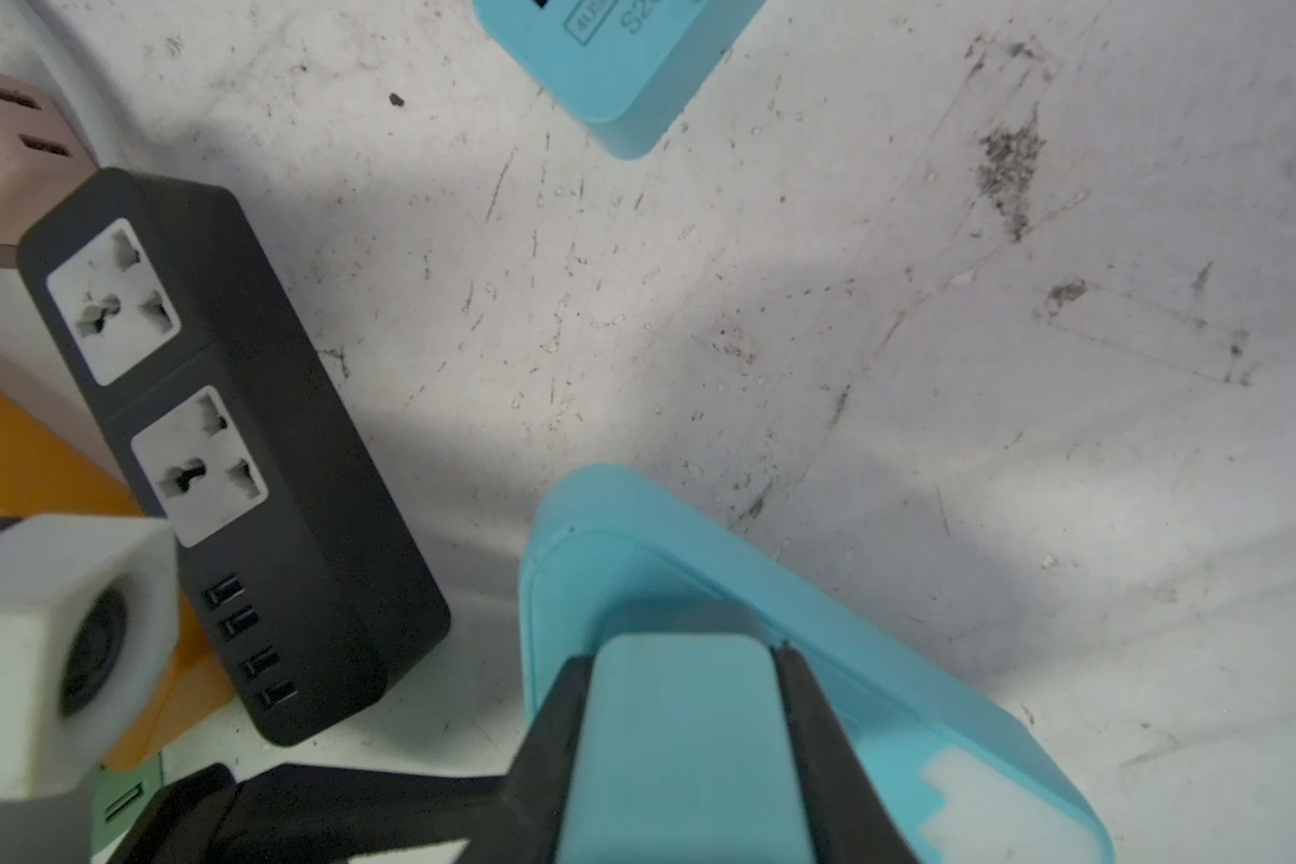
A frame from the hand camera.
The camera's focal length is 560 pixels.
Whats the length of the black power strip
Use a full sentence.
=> The length of the black power strip is about 15.7 cm.
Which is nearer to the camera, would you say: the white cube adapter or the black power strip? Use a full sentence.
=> Between the black power strip and the white cube adapter, the nearer to the camera turns out to be the white cube adapter.
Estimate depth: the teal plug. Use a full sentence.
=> The distance between the camera and the teal plug comes out to 6.7 cm.
